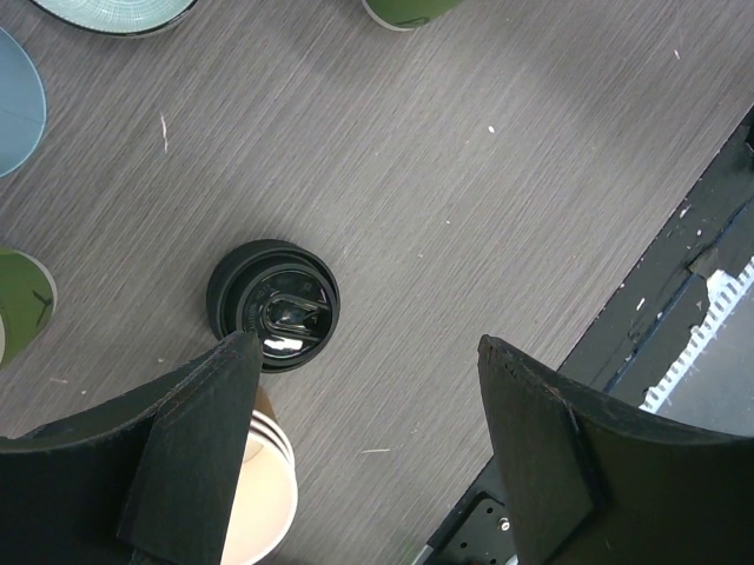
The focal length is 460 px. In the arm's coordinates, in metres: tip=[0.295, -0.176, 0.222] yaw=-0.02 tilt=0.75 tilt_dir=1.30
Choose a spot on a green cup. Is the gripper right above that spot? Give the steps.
Green cup: at (27, 285)
Spot straight below the gripper: (312, 275)
Offset right in the image ~ -0.166 m
Offset up in the image ~ -0.001 m
Image right, in the arm's axes = (cos(yaw), sin(yaw)) = (cos(-0.02), sin(-0.02)) = (1.000, -0.020)
Image up, in the arm's axes = (-sin(yaw), cos(yaw)) = (0.020, 1.000)
Move = offset right * image right + offset up * image up = -0.166 * (1.000, -0.020) + (-0.001) * (0.020, 1.000) = (-0.166, 0.002) m
Target = tip + move = (0.295, -0.176) + (-0.166, 0.002) = (0.129, -0.174) m
Length of the move = sqrt((-0.166)**2 + 0.002**2) = 0.166 m
Lined up (within 0.02 m)? 0.166 >= 0.02, so no
